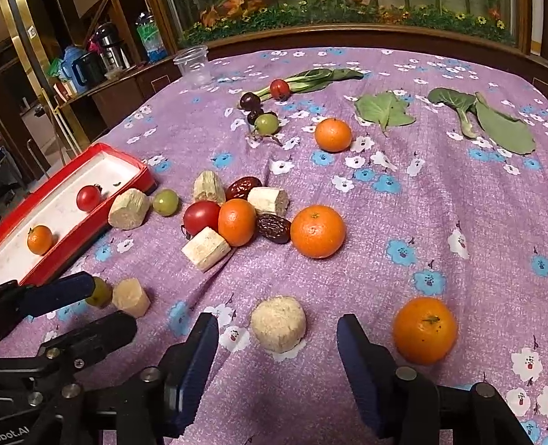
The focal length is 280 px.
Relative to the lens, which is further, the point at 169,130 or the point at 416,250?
the point at 169,130

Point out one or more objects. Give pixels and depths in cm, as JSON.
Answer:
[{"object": "orange", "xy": [424, 330], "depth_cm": 11.7}, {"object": "cane chunk", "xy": [278, 323], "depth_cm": 14.3}]

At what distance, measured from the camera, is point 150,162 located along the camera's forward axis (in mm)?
348

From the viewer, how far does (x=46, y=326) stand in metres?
0.190

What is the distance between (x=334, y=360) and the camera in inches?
5.53

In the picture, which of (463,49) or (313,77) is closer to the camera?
(313,77)

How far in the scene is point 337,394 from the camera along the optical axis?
127mm

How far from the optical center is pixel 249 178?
0.236 meters

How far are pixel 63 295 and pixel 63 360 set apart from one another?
0.255ft

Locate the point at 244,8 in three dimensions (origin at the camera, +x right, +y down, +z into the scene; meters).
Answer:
(-0.141, -1.047, 1.085)

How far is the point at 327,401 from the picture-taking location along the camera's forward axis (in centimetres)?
12.5

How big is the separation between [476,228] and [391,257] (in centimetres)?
8.1

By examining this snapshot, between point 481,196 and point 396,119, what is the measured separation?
145 millimetres

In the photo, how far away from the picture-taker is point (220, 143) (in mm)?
336

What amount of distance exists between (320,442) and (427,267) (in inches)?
5.06

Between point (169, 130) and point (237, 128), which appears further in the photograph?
point (169, 130)

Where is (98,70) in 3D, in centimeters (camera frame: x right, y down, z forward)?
(-106.7, -96.1, 131.6)

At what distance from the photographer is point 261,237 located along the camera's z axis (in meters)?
0.215
